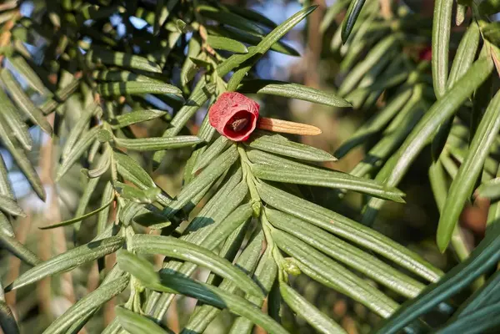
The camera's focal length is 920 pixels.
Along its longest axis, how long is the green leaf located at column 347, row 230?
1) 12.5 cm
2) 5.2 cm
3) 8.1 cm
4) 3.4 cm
4)
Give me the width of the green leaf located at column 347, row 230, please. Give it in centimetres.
0.3 cm.
